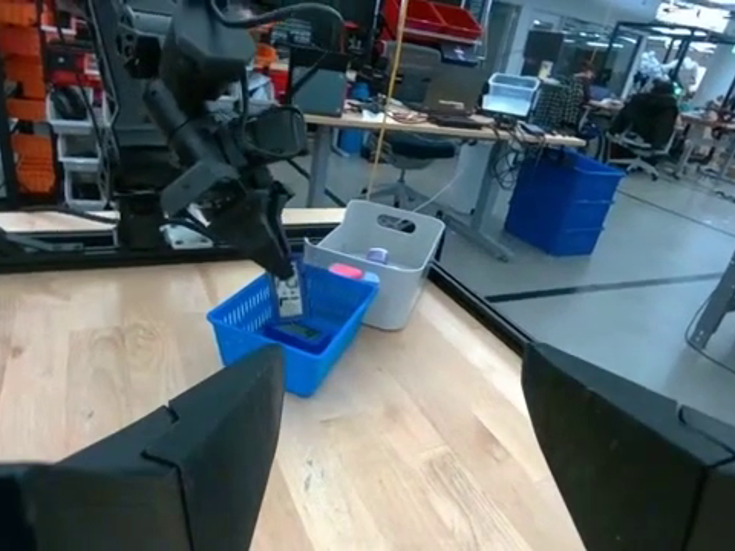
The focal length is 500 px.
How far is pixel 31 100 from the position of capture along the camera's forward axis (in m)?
2.172

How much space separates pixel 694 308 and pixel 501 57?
361.2 cm

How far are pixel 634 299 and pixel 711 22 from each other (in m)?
3.645

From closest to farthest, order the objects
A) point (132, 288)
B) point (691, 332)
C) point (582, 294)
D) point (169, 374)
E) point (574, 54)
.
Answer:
1. point (169, 374)
2. point (132, 288)
3. point (691, 332)
4. point (582, 294)
5. point (574, 54)

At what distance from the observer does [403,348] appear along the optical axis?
0.533m

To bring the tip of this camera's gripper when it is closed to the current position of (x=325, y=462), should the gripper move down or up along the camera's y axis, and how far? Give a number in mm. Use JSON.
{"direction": "down", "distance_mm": 123}

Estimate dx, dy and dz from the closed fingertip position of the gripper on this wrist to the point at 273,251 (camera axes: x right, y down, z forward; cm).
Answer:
(-9.0, -4.0, 32.2)

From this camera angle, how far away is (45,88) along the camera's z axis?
2.116 metres

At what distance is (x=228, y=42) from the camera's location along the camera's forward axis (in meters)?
0.383

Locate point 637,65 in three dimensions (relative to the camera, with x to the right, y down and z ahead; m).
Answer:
(2.756, -2.151, 5.098)

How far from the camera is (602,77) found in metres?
5.222

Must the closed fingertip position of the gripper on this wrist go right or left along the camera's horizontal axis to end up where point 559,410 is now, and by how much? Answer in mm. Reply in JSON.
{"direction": "right", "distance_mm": 27}

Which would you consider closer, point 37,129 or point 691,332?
point 37,129

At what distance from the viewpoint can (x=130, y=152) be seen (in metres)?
0.532

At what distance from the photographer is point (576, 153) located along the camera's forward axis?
3.254 meters

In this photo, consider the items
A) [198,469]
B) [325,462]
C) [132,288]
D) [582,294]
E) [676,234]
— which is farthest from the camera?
[676,234]

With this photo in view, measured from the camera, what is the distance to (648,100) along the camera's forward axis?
16.683 ft

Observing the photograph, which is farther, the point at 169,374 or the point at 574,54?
the point at 574,54

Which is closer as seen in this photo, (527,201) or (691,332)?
(691,332)

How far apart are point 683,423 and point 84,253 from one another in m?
0.616

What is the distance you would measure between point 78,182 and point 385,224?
1926mm

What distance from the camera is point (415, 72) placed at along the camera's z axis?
2840 mm

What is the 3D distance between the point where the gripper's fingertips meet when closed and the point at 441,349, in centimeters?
44.3

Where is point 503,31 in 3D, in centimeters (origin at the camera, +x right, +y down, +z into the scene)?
(146.9, -265.7, 540.7)

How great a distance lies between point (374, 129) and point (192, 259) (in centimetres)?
183.1

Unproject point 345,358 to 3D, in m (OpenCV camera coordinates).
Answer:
(-0.023, 0.083, 0.495)

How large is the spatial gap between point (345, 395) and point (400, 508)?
12.2 centimetres
